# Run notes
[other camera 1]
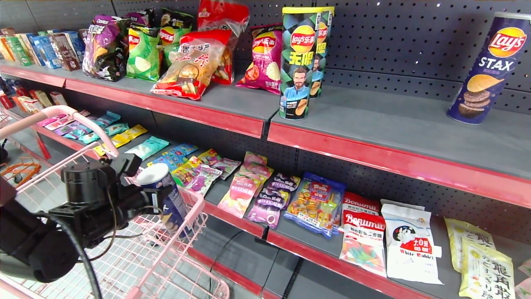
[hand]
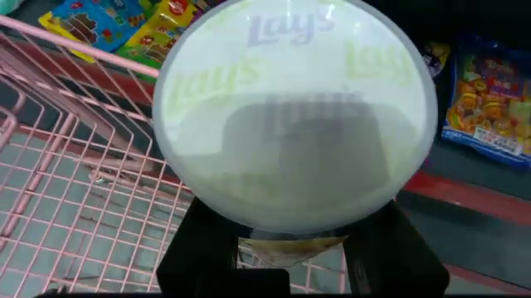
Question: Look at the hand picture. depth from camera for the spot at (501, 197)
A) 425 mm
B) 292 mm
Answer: A

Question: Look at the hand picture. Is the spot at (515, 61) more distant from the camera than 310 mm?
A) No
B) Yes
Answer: B

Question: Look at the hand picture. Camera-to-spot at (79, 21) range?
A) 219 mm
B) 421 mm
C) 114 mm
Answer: B

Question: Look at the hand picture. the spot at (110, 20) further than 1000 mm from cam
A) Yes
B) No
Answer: B

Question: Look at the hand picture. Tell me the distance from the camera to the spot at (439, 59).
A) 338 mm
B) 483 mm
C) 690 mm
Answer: B

